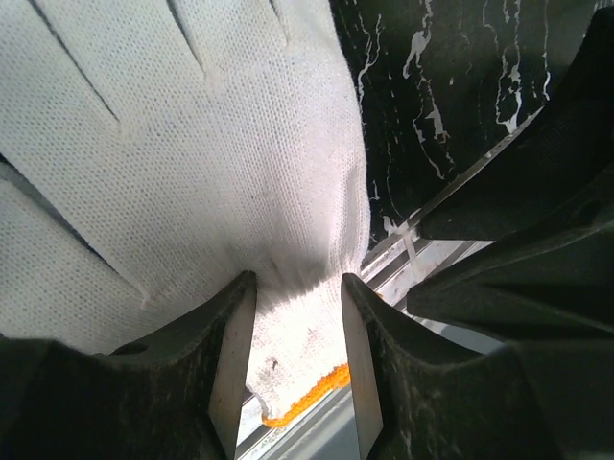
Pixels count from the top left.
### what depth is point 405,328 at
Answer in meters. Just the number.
0.089

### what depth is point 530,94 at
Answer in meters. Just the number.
0.222

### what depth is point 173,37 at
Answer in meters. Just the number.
0.102

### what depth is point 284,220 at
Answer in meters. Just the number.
0.137

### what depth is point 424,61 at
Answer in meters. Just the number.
0.170

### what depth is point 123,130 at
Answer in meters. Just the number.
0.102

